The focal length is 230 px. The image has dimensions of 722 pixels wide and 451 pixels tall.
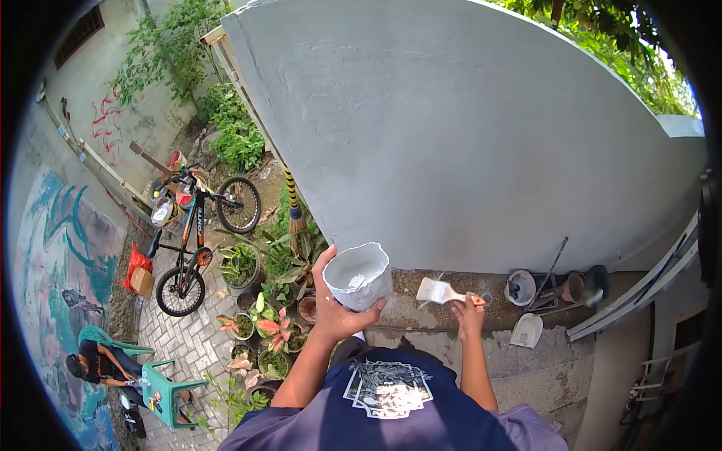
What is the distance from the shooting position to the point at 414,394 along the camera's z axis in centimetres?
26.1

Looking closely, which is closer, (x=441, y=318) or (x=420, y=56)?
(x=420, y=56)

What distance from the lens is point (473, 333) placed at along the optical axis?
1.580 feet

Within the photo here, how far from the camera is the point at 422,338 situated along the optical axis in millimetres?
1362

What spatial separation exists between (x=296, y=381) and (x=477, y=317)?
0.446 meters

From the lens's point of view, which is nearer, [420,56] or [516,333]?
[420,56]

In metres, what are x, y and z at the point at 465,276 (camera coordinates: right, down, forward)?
(0.730, 0.344, 1.521)

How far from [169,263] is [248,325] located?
119.8 centimetres

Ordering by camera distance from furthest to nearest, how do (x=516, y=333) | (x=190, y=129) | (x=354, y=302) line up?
(x=190, y=129)
(x=516, y=333)
(x=354, y=302)

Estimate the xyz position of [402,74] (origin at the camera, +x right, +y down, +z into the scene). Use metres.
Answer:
(0.084, -0.324, 0.404)

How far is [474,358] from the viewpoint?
1.424 feet

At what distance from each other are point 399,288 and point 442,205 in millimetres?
793

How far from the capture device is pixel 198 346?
1.399m

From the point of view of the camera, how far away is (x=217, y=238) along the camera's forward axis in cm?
184.9

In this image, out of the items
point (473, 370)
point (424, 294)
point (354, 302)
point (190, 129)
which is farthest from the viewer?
point (190, 129)

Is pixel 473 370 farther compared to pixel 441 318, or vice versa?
pixel 441 318

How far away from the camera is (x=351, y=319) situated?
327 mm

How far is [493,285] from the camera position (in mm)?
1459

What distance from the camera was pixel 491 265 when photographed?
4.464 feet

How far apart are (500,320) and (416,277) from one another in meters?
0.725

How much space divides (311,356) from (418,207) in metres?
0.729

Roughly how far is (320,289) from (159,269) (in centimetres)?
243.9

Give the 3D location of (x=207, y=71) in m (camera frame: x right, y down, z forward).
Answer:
(-2.081, -2.095, 2.021)
